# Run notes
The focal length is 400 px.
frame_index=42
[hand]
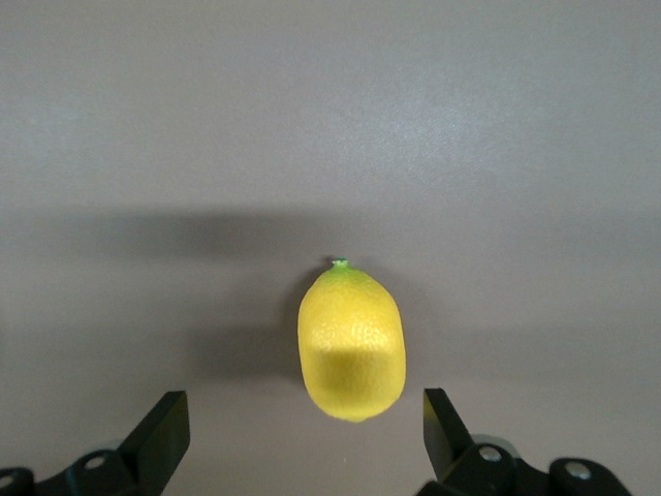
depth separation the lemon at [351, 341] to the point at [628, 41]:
3 centimeters
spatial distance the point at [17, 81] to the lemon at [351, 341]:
25 centimeters
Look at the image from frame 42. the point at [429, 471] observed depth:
28 centimeters
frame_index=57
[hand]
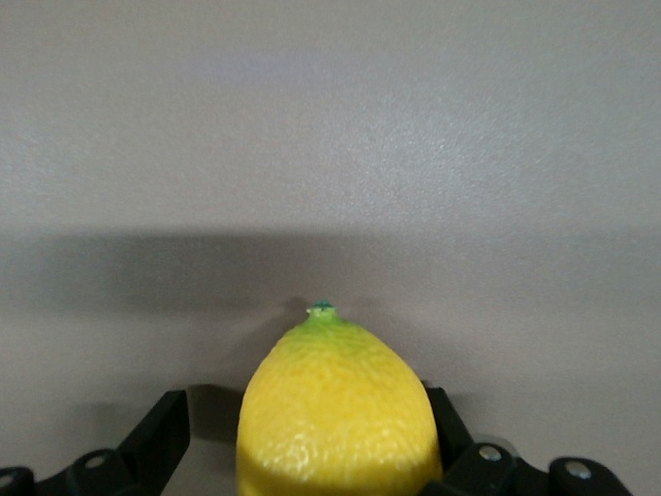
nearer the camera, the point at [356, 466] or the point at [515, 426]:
the point at [356, 466]
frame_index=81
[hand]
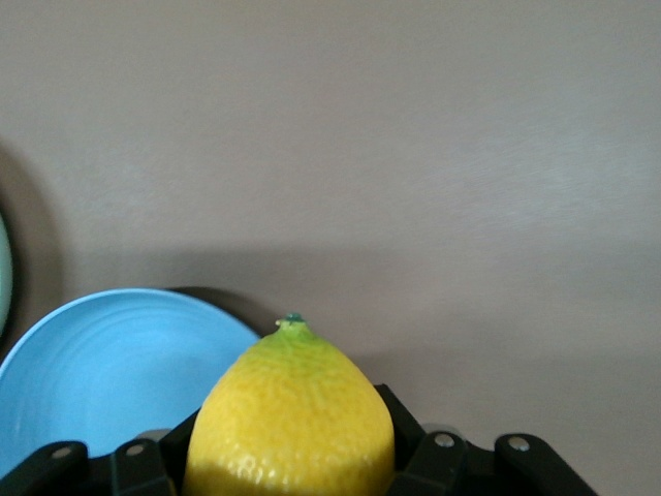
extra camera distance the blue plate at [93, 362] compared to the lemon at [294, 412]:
14 centimeters
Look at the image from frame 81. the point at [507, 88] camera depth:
21 centimeters
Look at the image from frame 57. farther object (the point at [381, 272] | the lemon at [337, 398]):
the point at [381, 272]
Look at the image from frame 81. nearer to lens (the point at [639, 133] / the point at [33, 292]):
the point at [639, 133]
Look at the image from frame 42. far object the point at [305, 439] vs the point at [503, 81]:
the point at [305, 439]
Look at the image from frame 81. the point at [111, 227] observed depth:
24 centimeters
